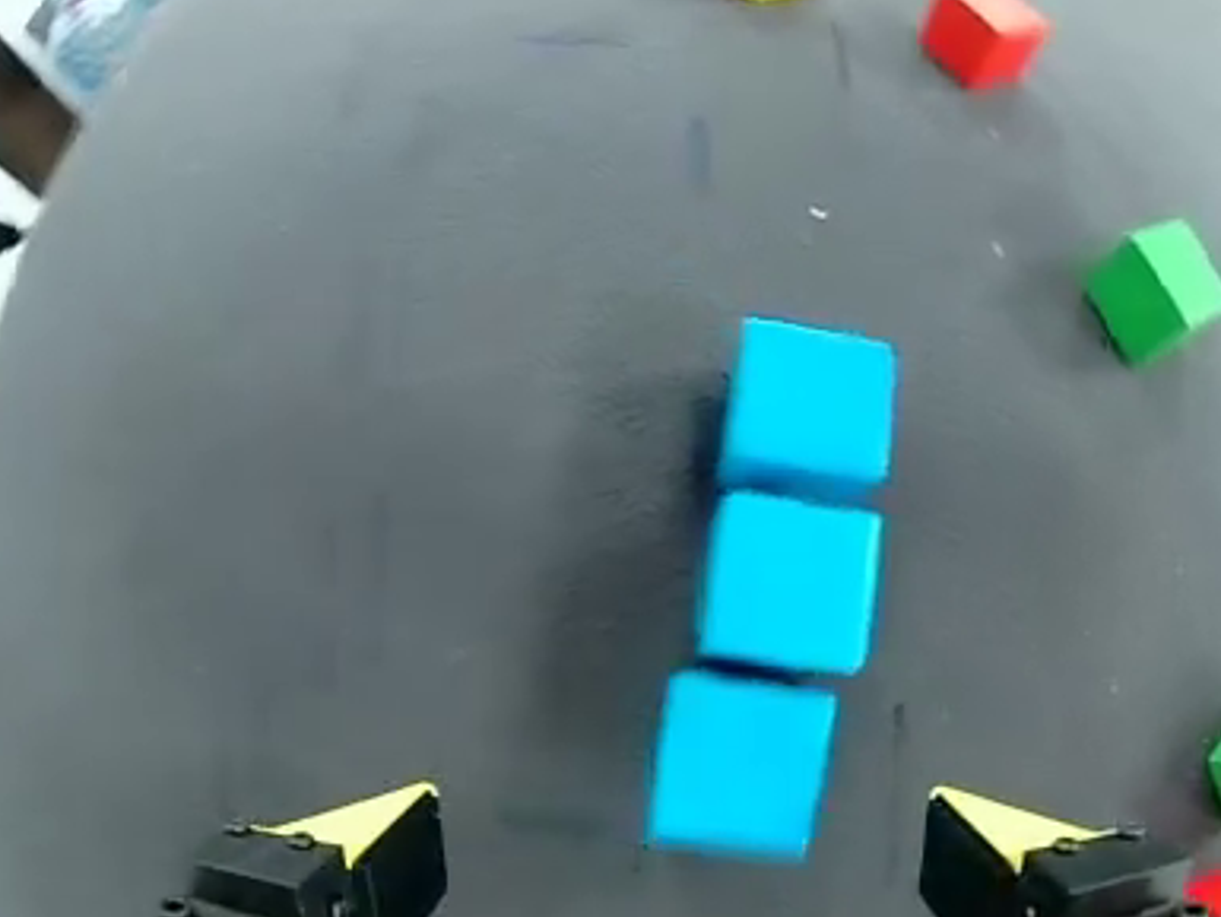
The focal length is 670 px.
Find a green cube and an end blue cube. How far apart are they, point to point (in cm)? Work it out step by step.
Green cube: pixel (1152, 293), depth: about 13.9 cm
End blue cube: pixel (737, 778), depth: about 11.6 cm
Offset in the image plane: about 16.3 cm
Depth offset = 13.9 - 11.6 = 2.3 cm
Distance = sqrt(offset in the image plane^2 + depth offset^2) = sqrt(16.3^2 + 2.3^2) = 16.5 cm
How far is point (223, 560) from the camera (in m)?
0.147
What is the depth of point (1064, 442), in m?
0.157
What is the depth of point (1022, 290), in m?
0.163
